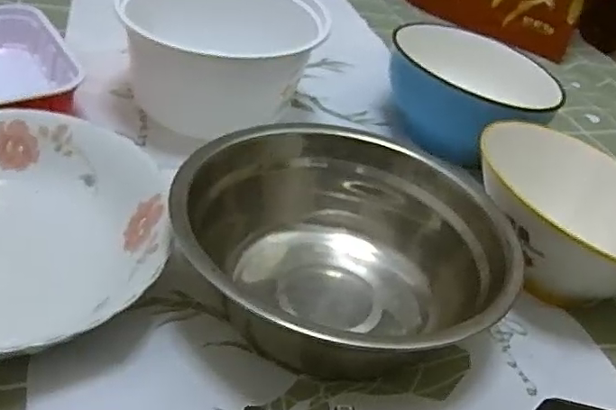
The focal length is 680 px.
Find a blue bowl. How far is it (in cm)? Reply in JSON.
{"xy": [449, 97], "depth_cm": 43.9}
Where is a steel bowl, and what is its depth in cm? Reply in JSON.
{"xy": [348, 252], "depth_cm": 37.3}
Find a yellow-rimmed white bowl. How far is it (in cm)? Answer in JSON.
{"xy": [609, 215], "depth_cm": 40.9}
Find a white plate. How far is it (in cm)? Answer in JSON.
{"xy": [8, 232], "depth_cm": 33.4}
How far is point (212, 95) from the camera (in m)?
0.41
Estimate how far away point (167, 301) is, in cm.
32.0
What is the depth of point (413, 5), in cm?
78.4
